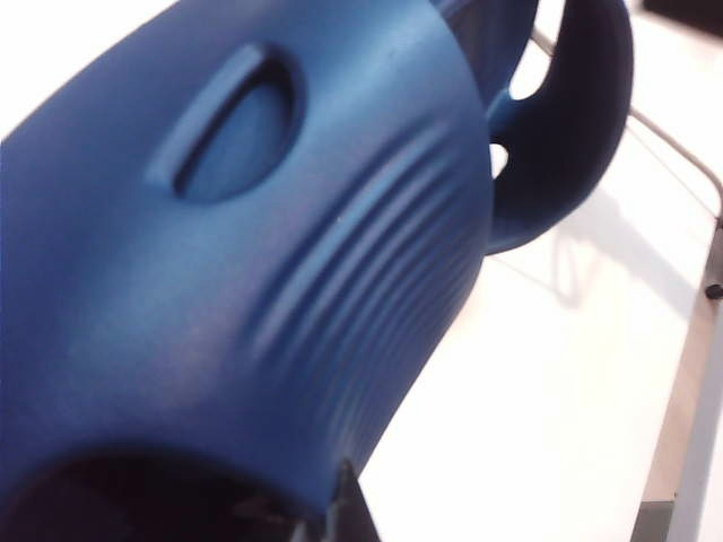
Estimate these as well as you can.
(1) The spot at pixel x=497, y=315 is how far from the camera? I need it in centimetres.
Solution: Approximately 28.5 centimetres
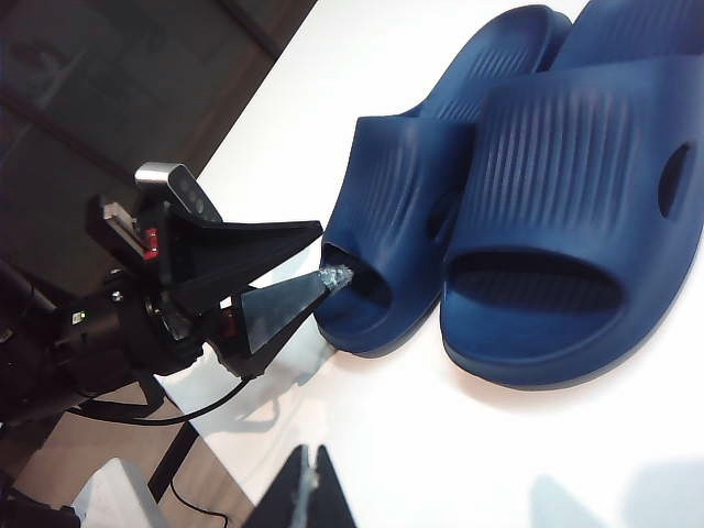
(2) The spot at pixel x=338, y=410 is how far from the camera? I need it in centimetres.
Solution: Approximately 32.0 centimetres
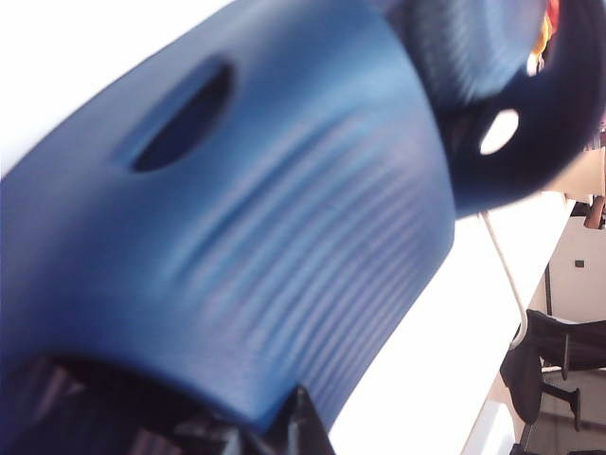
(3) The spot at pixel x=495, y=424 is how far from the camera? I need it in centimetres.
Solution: Approximately 53.8 centimetres
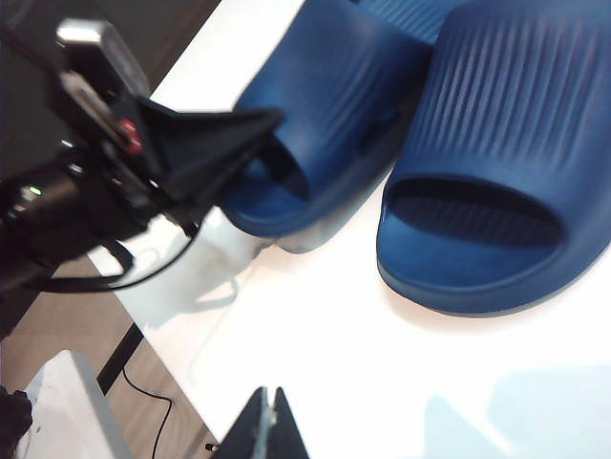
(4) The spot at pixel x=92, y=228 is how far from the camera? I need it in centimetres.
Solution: Approximately 24.3 centimetres
